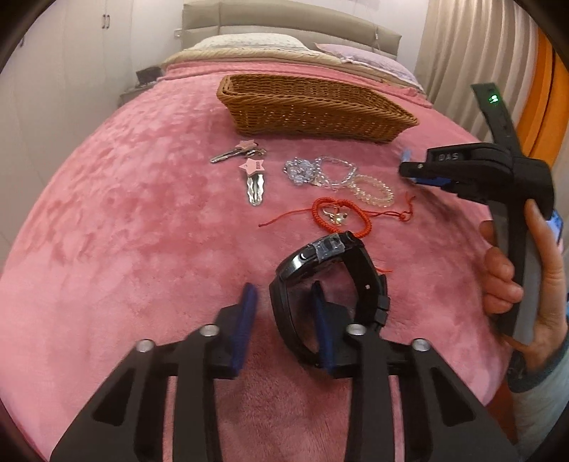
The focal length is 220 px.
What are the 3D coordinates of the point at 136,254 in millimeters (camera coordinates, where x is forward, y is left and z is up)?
(126, 102, -14)

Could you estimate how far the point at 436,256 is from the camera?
0.157 metres

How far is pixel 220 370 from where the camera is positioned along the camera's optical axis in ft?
0.190

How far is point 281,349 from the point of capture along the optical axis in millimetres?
102

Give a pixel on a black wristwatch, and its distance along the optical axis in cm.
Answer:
(320, 249), 9.8 cm

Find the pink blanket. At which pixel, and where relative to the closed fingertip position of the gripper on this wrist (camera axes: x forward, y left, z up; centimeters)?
(125, 220), offset (1.4, 13.1, 4.7)

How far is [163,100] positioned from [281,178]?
0.445 metres

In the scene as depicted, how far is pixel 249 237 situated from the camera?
0.487ft

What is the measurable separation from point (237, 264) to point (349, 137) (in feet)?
0.825

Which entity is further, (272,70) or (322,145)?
(272,70)

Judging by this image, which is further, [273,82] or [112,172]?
[273,82]

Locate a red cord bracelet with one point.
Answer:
(341, 213)

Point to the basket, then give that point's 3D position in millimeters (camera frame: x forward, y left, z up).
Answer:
(313, 117), at (242, -35, 145)

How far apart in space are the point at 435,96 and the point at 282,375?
2589mm

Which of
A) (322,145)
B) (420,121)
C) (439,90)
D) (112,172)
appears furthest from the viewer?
(439,90)

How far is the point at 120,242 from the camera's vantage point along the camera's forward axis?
0.131 metres

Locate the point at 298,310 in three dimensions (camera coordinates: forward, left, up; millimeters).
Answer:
(118, -8, -42)

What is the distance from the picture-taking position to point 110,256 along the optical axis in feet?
0.398

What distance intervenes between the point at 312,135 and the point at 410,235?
18.7 cm

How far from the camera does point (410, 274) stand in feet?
0.465

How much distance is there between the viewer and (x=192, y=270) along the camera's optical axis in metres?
0.126
